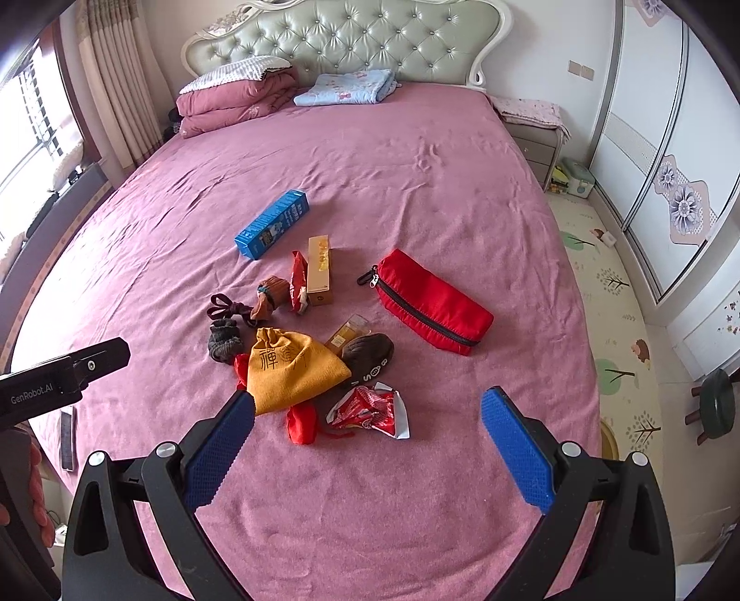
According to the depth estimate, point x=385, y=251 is 502 mm from the camera.
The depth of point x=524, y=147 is 1246 mm.
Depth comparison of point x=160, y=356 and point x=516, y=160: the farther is point x=516, y=160.
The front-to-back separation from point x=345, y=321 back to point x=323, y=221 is 137 mm.
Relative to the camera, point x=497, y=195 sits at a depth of 590 mm.
